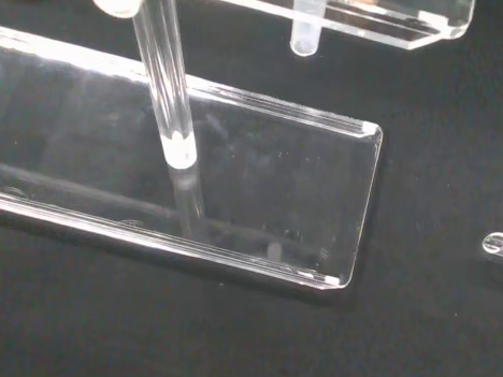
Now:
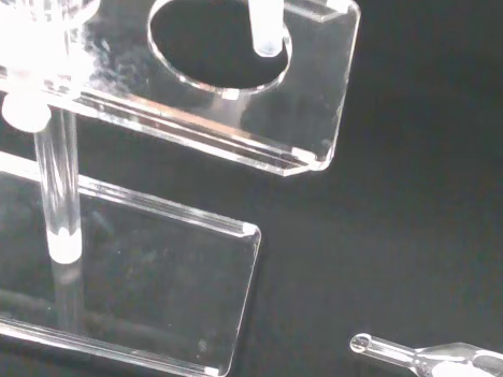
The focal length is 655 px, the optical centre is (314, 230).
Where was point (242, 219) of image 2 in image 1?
[361, 118]
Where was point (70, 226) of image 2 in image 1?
[182, 129]
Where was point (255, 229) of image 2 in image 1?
[376, 128]
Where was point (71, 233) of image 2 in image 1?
[184, 137]
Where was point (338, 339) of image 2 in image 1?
[468, 241]
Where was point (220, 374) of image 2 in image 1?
[341, 283]
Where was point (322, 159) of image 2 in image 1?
[458, 24]
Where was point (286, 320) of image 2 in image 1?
[411, 223]
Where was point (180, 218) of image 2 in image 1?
[295, 119]
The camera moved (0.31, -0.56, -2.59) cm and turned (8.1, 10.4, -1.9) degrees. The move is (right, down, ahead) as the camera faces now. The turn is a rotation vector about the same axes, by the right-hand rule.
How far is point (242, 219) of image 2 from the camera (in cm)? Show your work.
Match in image 1: (361, 118)
Lens distortion: small
Without the rotation = (361, 118) rotated by (-8.1, -10.4, 1.9) degrees = (244, 211)
Parallax in y = 211 - 219 = -8 px, too small to triangulate
Estimated depth ≈ 39.4 cm
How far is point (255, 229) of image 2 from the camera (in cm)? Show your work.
Match in image 1: (376, 128)
Lens distortion: small
Without the rotation = (376, 128) rotated by (-8.1, -10.4, 1.9) degrees = (258, 222)
Parallax in y = 222 - 229 = -7 px, too small to triangulate
Estimated depth ≈ 39.3 cm
